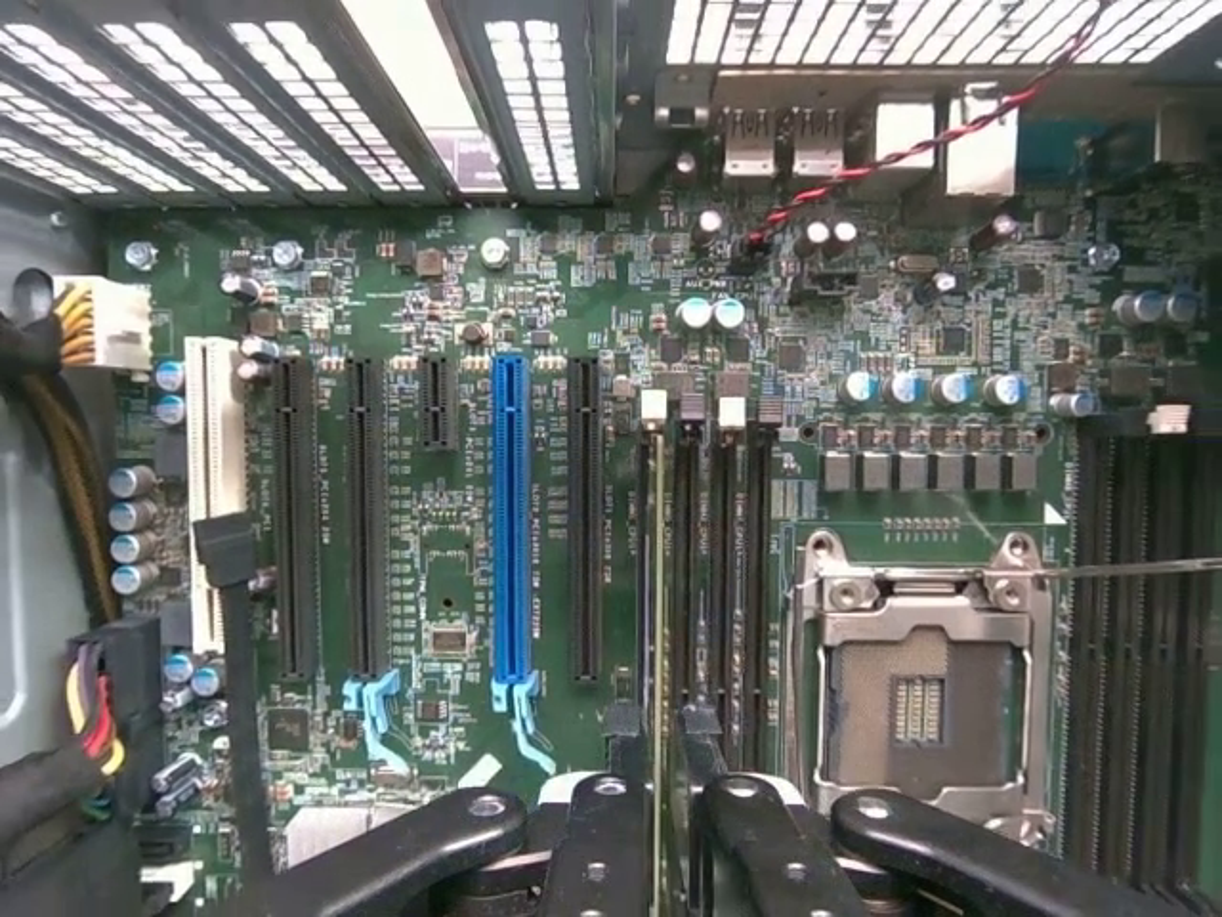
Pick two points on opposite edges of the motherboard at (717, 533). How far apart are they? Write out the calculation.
Physical size: about 27.5 cm
Edge pixels: (117, 559), (1099, 517)
Size in the image = sqrt((1099 - 117)^2 + (559 - 517)^2) = 983 px
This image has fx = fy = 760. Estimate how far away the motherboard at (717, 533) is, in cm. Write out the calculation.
Distance from the camera = focal length * physical size / size in the image = 760 * 27.5 / 983 = 21.3 cm
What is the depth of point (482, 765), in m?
0.218
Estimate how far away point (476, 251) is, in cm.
21.1
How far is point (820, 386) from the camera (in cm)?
21.2
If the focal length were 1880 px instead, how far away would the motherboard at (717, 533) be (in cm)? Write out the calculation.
Distance from the camera = focal length * physical size / size in the image = 1880 * 27.5 / 983 = 52.6 cm
